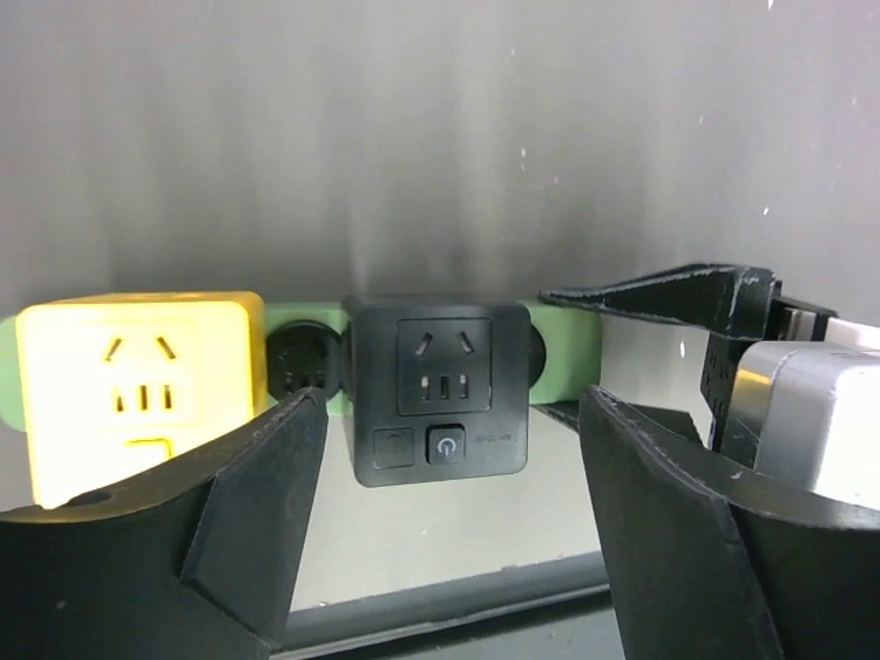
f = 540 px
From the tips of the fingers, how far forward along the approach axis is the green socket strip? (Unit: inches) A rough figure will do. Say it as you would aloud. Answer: three inches
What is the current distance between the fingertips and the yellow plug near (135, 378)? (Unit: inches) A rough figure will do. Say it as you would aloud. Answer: four inches
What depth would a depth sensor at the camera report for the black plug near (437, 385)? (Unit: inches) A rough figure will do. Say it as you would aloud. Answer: seven inches
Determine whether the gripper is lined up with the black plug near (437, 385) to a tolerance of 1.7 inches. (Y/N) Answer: Y
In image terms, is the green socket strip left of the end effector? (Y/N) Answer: N
